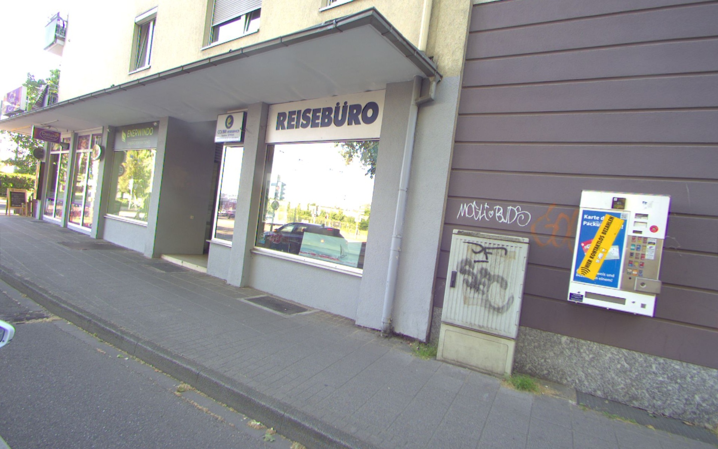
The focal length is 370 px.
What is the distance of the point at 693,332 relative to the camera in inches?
129

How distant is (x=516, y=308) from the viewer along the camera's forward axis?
366cm

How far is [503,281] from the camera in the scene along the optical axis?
370 centimetres

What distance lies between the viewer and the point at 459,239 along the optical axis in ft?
12.9

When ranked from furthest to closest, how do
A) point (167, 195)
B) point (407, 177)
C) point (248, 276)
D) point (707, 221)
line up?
point (167, 195) → point (248, 276) → point (407, 177) → point (707, 221)

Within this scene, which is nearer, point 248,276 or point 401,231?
point 401,231

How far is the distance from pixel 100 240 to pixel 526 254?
1132cm

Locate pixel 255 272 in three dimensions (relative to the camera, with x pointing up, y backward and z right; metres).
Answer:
(-0.63, -6.47, -1.84)

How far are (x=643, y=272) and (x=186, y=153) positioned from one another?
8.95 metres

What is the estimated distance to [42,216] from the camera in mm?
14326

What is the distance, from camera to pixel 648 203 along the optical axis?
324 cm

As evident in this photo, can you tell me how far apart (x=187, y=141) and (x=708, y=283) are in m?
9.47

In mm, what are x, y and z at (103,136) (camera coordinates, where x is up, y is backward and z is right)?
(2757, -10727, -7479)

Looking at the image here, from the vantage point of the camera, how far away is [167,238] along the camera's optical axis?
872cm

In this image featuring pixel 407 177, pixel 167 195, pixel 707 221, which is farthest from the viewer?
pixel 167 195

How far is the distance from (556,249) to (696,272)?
3.66ft

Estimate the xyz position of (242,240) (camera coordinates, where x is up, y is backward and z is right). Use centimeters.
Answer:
(-9, -652, -208)

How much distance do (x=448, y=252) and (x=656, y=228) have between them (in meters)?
1.92

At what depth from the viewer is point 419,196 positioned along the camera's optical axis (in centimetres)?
448

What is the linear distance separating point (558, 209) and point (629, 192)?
0.62m

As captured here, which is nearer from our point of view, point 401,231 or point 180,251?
point 401,231

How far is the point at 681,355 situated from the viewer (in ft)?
10.8
